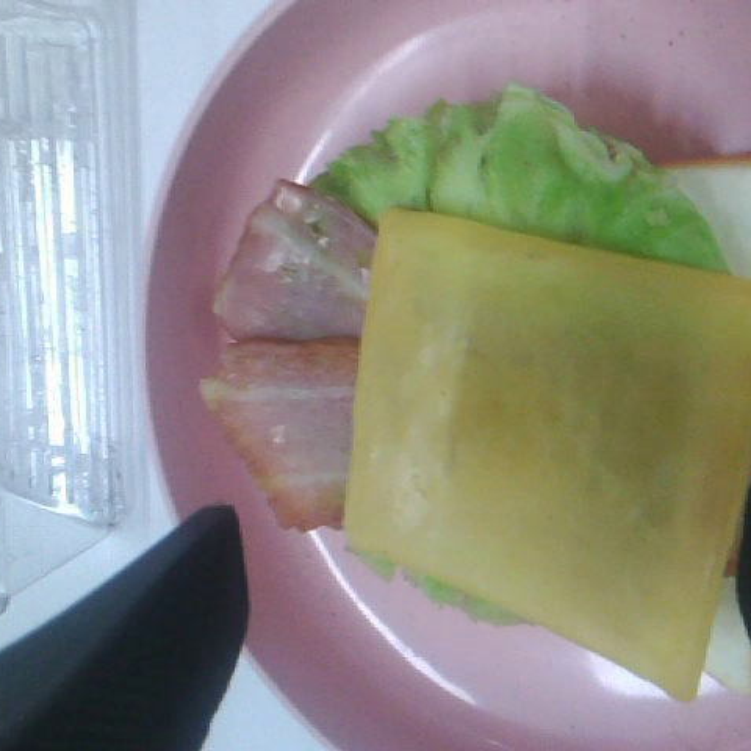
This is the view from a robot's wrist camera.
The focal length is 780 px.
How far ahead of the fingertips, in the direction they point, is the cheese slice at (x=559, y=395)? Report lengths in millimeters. 39 mm
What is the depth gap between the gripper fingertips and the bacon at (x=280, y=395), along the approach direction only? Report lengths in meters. 0.068 m
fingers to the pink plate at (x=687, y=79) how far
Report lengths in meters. 0.106 m
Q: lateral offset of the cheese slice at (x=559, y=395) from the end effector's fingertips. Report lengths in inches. 0.7 in to the right
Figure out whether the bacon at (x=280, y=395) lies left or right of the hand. left
